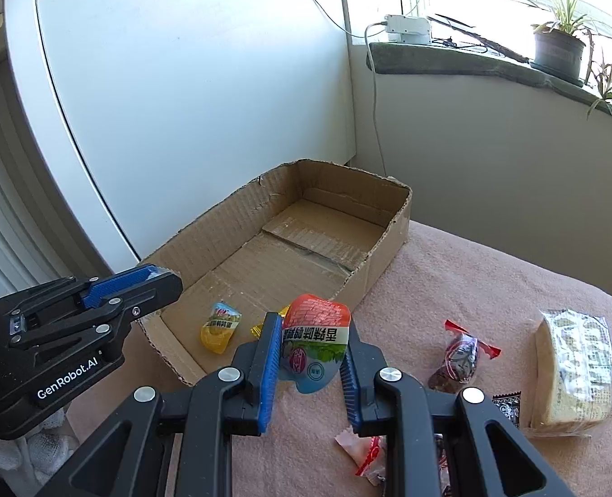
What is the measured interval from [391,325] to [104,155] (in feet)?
1.119

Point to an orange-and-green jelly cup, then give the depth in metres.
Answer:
(315, 340), 0.097 metres

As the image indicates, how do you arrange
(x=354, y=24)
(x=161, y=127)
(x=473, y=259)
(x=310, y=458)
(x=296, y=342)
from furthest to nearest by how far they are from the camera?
(x=354, y=24), (x=161, y=127), (x=473, y=259), (x=310, y=458), (x=296, y=342)

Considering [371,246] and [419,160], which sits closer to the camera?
[371,246]

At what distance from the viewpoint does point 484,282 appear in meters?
0.234

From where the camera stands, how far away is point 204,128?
341mm

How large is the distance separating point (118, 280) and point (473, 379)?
0.262 metres

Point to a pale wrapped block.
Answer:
(575, 372)

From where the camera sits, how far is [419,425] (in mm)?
54

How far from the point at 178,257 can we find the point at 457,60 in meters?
0.622

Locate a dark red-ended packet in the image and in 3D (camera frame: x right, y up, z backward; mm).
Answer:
(459,360), at (104, -76, -158)

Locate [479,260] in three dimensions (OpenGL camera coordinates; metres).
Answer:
(0.185, -0.012, -0.255)

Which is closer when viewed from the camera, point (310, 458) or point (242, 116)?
point (310, 458)

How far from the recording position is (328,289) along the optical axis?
0.256 m

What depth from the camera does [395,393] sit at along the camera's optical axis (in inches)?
2.69

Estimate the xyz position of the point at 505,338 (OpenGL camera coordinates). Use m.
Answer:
(0.174, -0.078, -0.188)

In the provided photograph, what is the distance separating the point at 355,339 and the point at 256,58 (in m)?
0.434

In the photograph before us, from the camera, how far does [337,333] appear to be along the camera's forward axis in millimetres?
96

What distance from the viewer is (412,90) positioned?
1.713 ft

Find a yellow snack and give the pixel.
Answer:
[218, 327]

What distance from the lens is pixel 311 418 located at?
0.173 m

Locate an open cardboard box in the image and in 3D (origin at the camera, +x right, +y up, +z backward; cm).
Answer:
[376,255], at (5.5, -0.5, -21.3)
